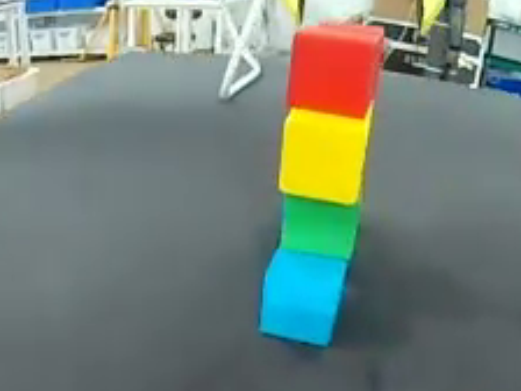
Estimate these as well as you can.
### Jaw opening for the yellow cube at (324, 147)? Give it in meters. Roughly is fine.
0.03 m

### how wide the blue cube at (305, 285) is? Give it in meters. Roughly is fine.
0.03 m

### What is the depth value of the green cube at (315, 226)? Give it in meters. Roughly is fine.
0.20 m

